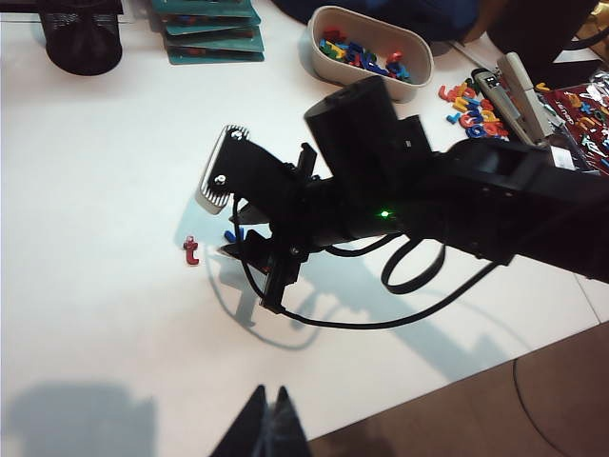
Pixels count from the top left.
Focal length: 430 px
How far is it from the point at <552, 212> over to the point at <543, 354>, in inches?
~55.1in
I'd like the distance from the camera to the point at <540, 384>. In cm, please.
Close to 136.3cm.
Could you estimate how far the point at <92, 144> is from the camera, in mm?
About 485mm from the camera.
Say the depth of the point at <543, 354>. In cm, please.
Its depth is about 141.5cm.
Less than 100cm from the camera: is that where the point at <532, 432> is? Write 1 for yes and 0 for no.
0
